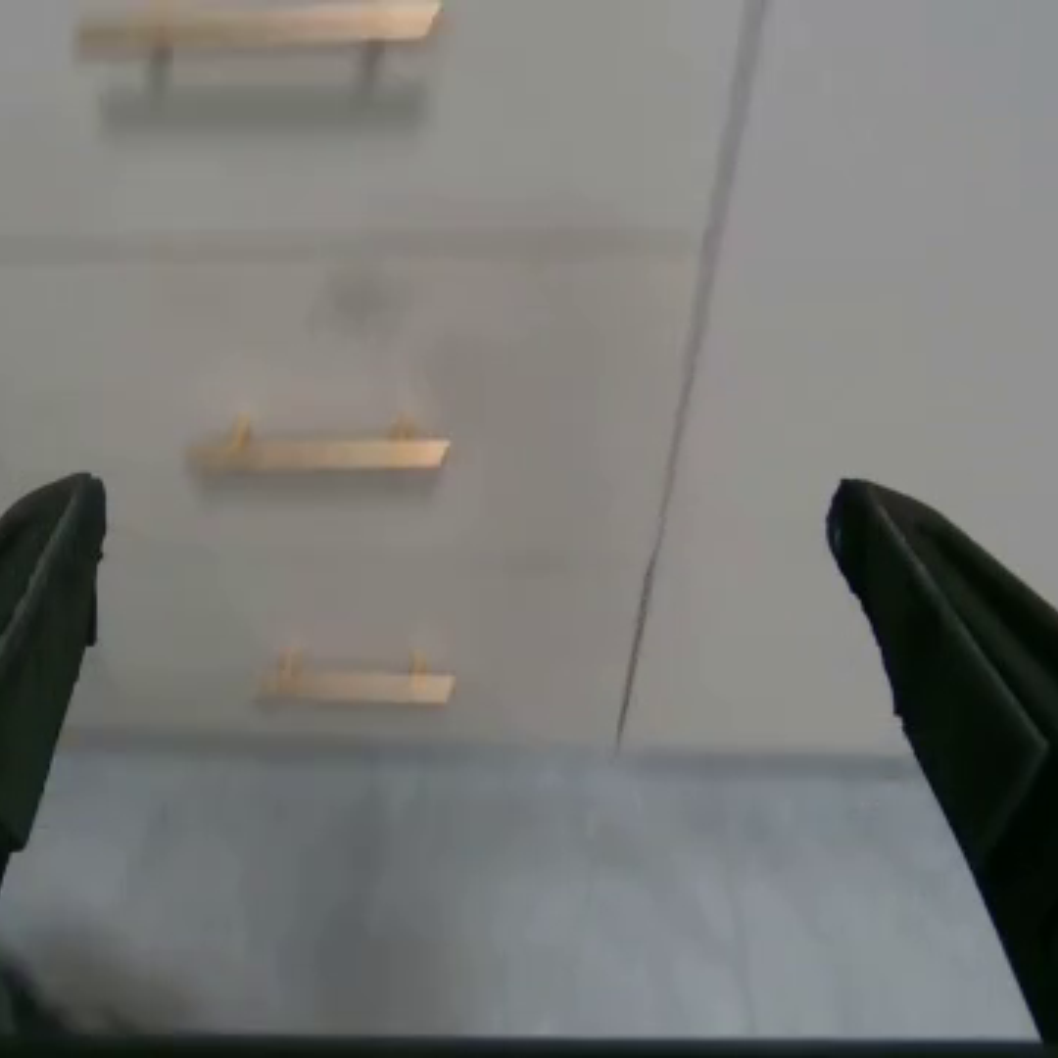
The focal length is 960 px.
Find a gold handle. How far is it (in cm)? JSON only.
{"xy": [295, 686], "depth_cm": 73.3}
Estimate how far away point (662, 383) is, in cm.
51.5
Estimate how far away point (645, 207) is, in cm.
44.3
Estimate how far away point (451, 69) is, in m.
0.41
